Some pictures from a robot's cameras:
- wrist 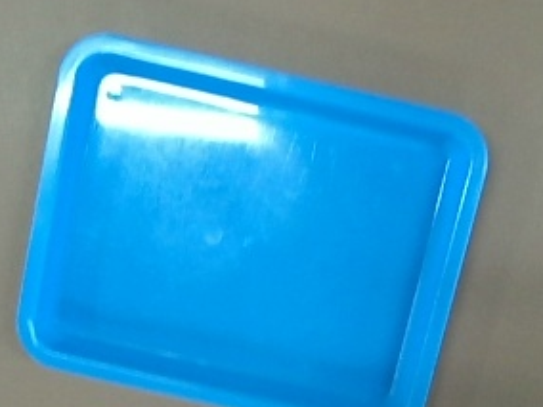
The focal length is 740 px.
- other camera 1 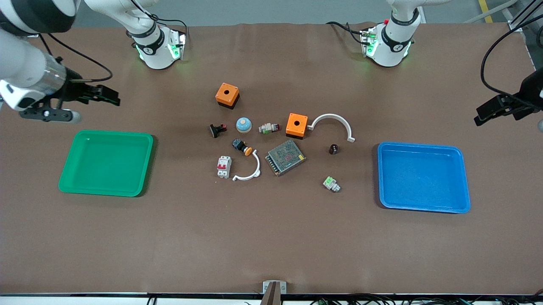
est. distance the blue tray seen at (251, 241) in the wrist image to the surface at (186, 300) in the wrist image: 0.073 metres
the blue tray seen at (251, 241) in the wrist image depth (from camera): 0.604 metres
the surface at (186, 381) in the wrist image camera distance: 0.585 metres
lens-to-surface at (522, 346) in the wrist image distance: 0.596 metres
